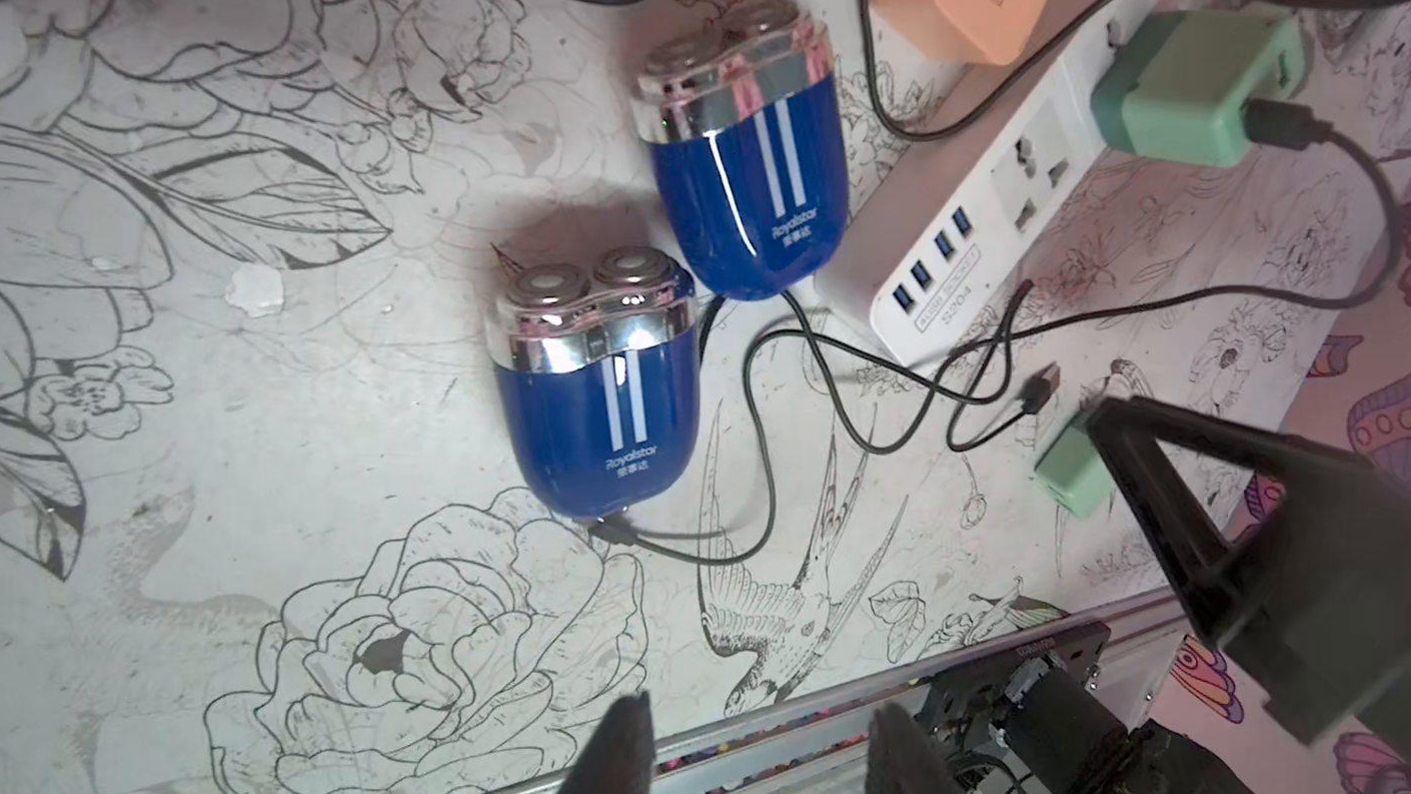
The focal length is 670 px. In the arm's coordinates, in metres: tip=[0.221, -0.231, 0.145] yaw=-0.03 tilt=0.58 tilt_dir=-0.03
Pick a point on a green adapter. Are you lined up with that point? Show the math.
Green adapter: pixel (1199, 63)
Where the gripper would land: (544, 406)
Error right in the picture ≈ 0.211 m
Error up in the picture ≈ 0.069 m
Picture right, in the arm's axes = (cos(yaw), sin(yaw)) = (cos(-0.03), sin(-0.03)) = (1.000, -0.030)
Picture up, in the arm's axes = (-sin(yaw), cos(yaw)) = (0.030, 1.000)
Move = error right × picture right + error up × picture up = 0.211 × (1.000, -0.030) + 0.069 × (0.030, 1.000) = (0.213, 0.063) m
Goal = tip + move = (0.221, -0.231) + (0.213, 0.063) = (0.434, -0.168) m
Length of the move = √(0.213² + 0.063²) = 0.222 m
Lined up (within 0.02 m)? 0.222 ≥ 0.02, so no
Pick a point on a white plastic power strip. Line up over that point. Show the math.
White plastic power strip: pixel (939, 238)
Where the gripper would land: (544, 406)
Error right in the picture ≈ 0.140 m
Error up in the picture ≈ 0.018 m
Picture right, in the arm's axes = (cos(yaw), sin(yaw)) = (cos(-0.03), sin(-0.03)) = (1.000, -0.030)
Picture up, in the arm's axes = (-sin(yaw), cos(yaw)) = (0.030, 1.000)
Move = error right × picture right + error up × picture up = 0.140 × (1.000, -0.030) + 0.018 × (0.030, 1.000) = (0.141, 0.014) m
Goal = tip + move = (0.221, -0.231) + (0.141, 0.014) = (0.362, -0.217) m
Length of the move = √(0.141² + 0.014²) = 0.142 m
Already lined up (within 0.02 m)? 0.142 ≥ 0.02, so no
